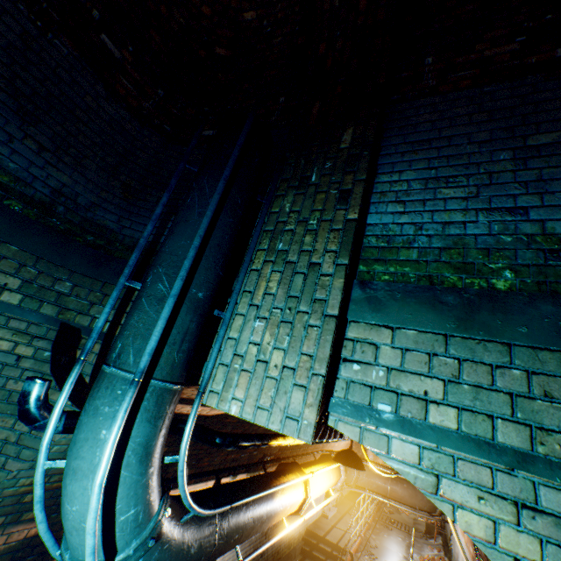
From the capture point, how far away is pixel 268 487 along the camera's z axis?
2678 mm

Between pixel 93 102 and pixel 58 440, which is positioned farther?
pixel 93 102

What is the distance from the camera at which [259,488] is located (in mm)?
2809

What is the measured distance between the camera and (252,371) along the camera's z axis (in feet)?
5.67

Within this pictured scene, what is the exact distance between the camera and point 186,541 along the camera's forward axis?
1.80m

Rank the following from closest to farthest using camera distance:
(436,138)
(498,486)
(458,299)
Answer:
(498,486)
(458,299)
(436,138)

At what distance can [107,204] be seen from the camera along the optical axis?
297 cm

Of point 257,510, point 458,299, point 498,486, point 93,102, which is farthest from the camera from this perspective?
point 93,102

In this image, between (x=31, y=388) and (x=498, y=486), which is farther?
(x=31, y=388)

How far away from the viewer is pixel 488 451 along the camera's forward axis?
1.21 metres

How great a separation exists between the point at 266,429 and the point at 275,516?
217 cm

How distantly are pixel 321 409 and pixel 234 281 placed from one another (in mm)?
1162

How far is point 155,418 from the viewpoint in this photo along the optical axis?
1.51 meters

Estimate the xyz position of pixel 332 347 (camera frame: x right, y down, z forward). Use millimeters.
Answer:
(301, 387, 1617)

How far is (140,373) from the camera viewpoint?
1372 mm

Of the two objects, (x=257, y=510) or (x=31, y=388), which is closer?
(x=31, y=388)

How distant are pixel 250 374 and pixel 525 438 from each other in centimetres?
134

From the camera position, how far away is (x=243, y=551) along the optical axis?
6055 millimetres

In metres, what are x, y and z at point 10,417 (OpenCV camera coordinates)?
(-2.24, 1.14, 2.33)

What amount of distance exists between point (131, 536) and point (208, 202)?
1.91 m

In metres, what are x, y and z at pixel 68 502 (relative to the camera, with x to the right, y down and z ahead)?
(-1.03, 1.08, 1.37)

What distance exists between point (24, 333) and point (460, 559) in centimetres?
1345

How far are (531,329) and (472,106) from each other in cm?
166
